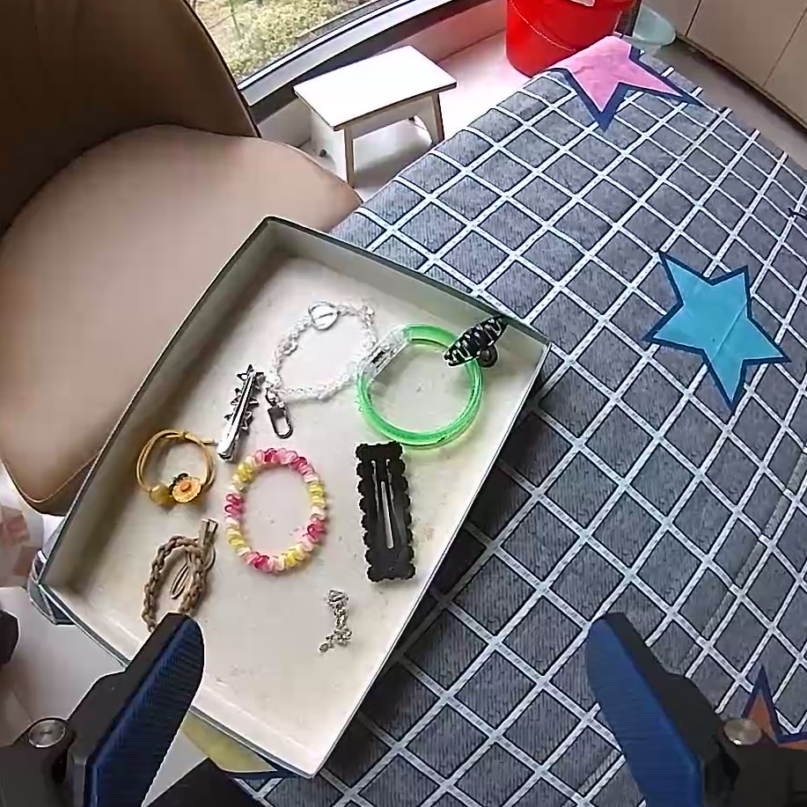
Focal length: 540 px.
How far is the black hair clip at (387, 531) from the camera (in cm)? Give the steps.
Real size: about 8.1 cm
Edges: (379, 443), (393, 581)
Size in the image = sqrt((393 - 379)^2 + (581 - 443)^2) = 139 px
Distance = focal length * real size / size in the image = 540 * 8.1 / 139 = 31.5 cm
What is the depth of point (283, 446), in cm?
33.3
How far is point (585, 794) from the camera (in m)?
0.28
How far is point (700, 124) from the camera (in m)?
0.40
